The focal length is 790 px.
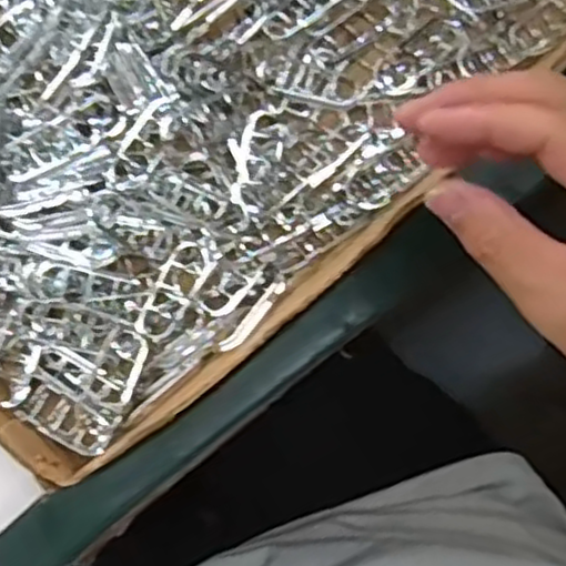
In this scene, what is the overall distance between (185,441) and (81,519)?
66mm

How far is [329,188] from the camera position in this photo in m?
0.41

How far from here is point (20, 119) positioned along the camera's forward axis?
380mm

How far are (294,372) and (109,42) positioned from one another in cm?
19.4

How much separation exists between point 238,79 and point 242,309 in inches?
4.71

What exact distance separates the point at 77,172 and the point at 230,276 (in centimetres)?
9.3

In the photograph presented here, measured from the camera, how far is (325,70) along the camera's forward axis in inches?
16.47

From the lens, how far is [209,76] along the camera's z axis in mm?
402

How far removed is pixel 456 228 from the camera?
32.4 cm

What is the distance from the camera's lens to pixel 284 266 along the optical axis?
0.40 m

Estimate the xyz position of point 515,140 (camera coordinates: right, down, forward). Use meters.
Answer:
(0.081, -0.052, 0.301)

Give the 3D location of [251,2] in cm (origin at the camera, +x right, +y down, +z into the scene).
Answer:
(-1.8, -15.1, 41.9)

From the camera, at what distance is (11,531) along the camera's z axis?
37.4 cm

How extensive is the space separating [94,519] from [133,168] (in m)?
0.18

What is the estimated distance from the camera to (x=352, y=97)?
41.7cm

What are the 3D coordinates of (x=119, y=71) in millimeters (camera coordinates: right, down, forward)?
(-85, -110, 393)

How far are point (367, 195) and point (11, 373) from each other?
19.8 centimetres

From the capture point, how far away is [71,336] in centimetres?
37.8
